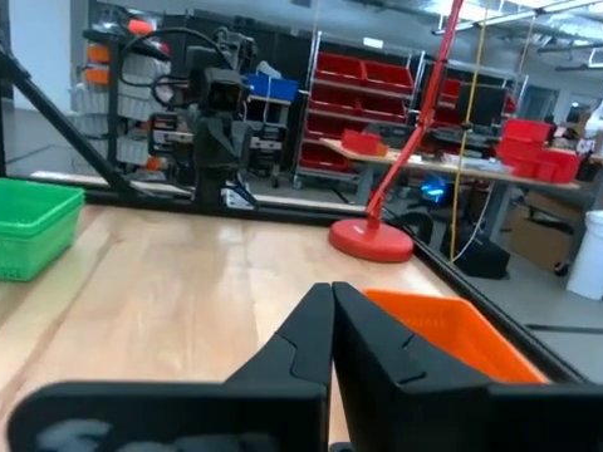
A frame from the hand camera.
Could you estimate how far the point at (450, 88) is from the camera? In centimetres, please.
Seen from the camera, the point at (450, 88) lies at a depth of 374.3 centimetres.

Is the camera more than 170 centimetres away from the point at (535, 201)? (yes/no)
Yes.

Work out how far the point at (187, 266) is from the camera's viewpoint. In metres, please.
The point at (187, 266) is at a depth of 0.525 metres.

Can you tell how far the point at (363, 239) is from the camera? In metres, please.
Measured from the camera, the point at (363, 239) is 0.669 metres away.

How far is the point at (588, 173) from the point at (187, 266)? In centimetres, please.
The segment joining the point at (588, 173) and the point at (187, 266) has a length of 349.5 centimetres.

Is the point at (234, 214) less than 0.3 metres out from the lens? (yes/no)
No.

